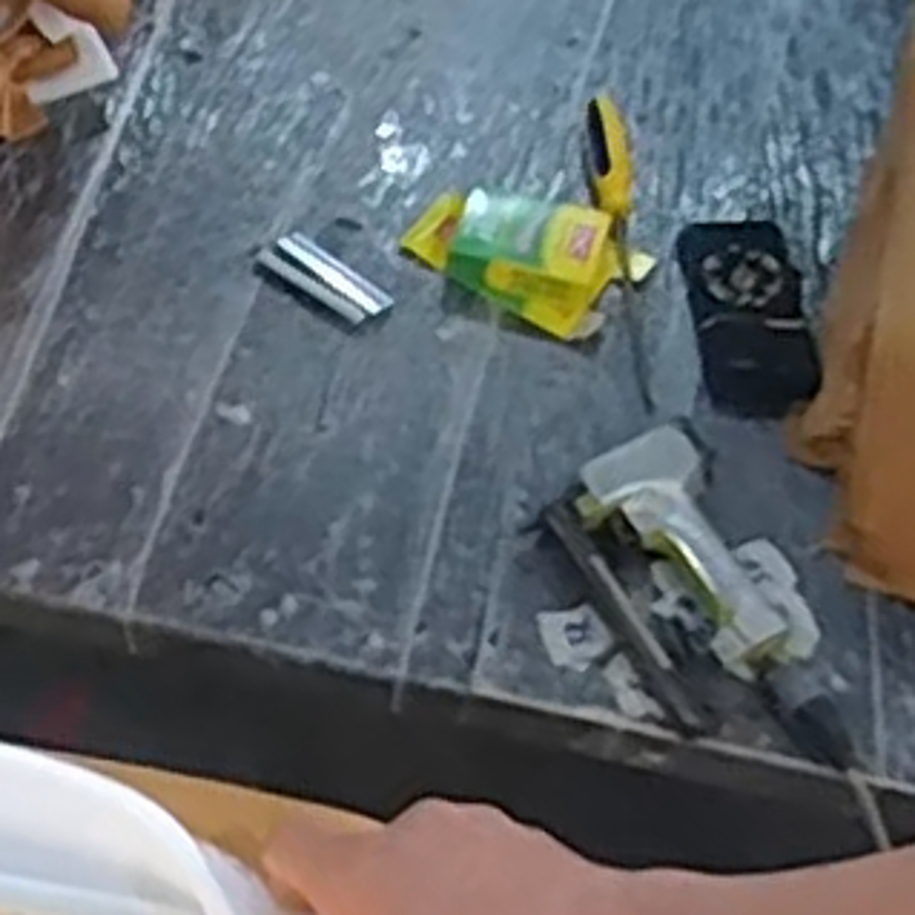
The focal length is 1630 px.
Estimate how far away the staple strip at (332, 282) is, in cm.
122.0
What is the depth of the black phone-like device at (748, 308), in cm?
121.5
